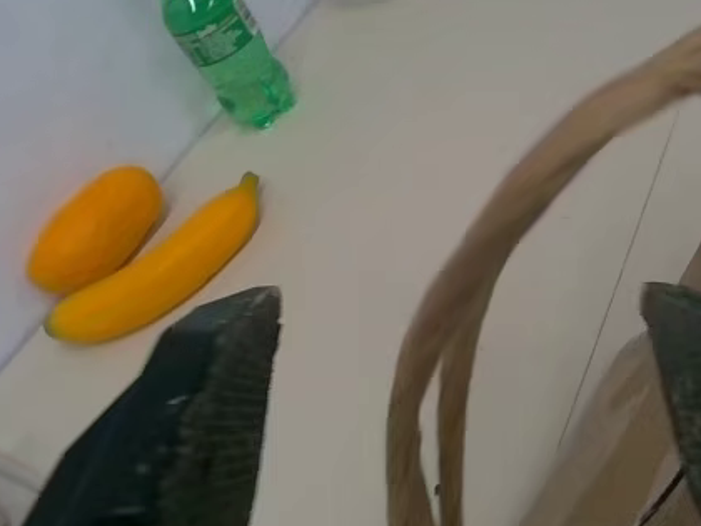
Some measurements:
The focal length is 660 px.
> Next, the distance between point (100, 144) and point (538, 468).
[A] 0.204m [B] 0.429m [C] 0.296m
[B] 0.429m
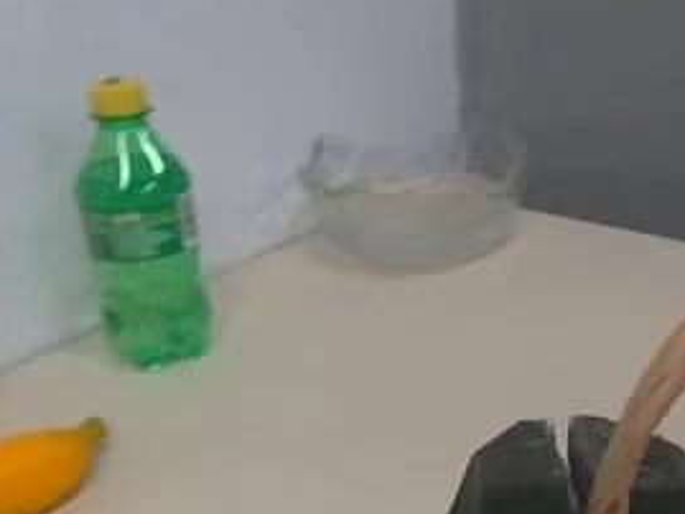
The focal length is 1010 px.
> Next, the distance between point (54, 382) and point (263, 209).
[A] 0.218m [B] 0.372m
[A] 0.218m
